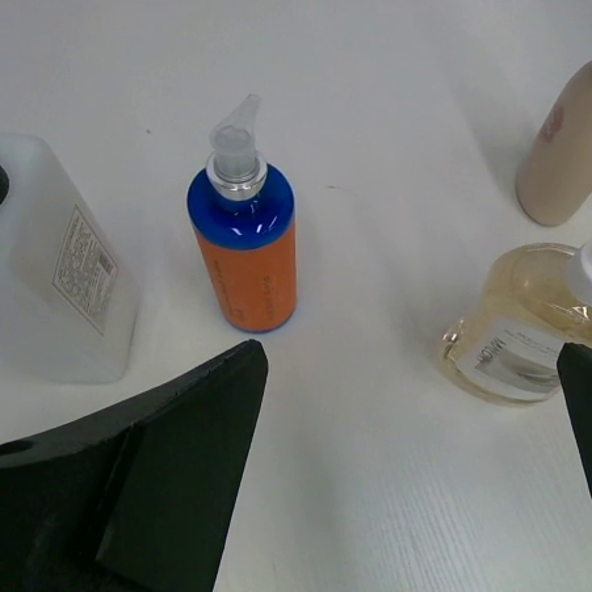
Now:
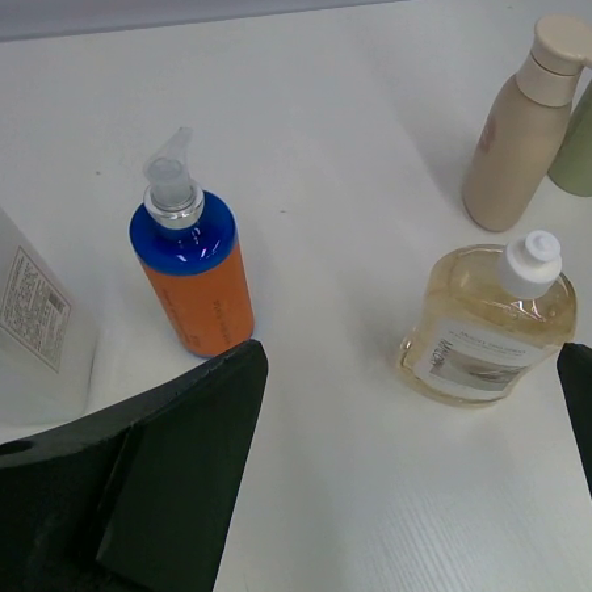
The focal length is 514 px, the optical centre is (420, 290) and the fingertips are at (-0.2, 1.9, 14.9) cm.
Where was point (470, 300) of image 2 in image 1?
[531, 301]
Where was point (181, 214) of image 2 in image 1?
[242, 186]
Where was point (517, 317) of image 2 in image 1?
[580, 322]
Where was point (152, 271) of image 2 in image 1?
[206, 241]
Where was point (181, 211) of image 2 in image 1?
[243, 184]
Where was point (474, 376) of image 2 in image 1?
[521, 376]
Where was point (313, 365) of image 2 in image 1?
[352, 350]
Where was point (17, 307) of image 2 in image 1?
[70, 268]
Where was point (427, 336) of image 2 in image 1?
[478, 333]
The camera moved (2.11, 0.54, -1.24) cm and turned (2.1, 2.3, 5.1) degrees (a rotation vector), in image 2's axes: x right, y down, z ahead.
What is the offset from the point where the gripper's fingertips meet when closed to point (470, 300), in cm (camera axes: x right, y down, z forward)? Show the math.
Same point in image 1: (531, 301)
Lens distortion: small
Corrected for the turn = (531, 301) rotated by (-2.1, -2.3, -5.1) degrees = (511, 311)
Parallax in x = 511 - 470 = 41 px
Pixels from centre = 511 - 420 = 91 px
Depth = (focal length * move right - pixels from centre * move ahead) / parallax = (514 * 2.11 - 91 * (-1.24)) / 41 = (1084.54 - (-112.84)) / 41 = 1197.38 / 41 = 29.2 cm
Right of the camera = (x - centre x) * depth / focal length = (470 - 420) * 29.2 / 514 = 2.8 cm
Down from the camera = (y - centre y) * depth / focal length = (300 - 290) * 29.2 / 514 = 0.6 cm
From the fingertips = (right, down, depth) - fingertips = (2.8, 0.6, 29.2) - (-0.2, 1.9, 14.9) = (3.0, -1.3, 14.3) cm
Between the fingers? no
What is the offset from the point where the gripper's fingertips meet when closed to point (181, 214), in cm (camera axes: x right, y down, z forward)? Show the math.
Same point in image 1: (242, 186)
Lens distortion: small
Corrected for the turn = (242, 186) rotated by (-2.1, -2.3, -5.1) degrees = (212, 221)
Parallax in x = 212 - 181 = 31 px
Pixels from centre = 212 - 420 = -208 px
Depth = (focal length * move right - pixels from centre * move ahead) / parallax = (514 * 2.11 - (-208) * (-1.24)) / 31 = (1084.54 - 257.92) / 31 = 826.62 / 31 = 26.7 cm
Right of the camera = (x - centre x) * depth / focal length = (181 - 420) * 26.7 / 514 = -12.4 cm
Down from the camera = (y - centre y) * depth / focal length = (214 - 290) * 26.7 / 514 = -3.9 cm
From the fingertips = (right, down, depth) - fingertips = (-12.4, -3.9, 26.7) - (-0.2, 1.9, 14.9) = (-12.2, -5.8, 11.8) cm
Between the fingers? no
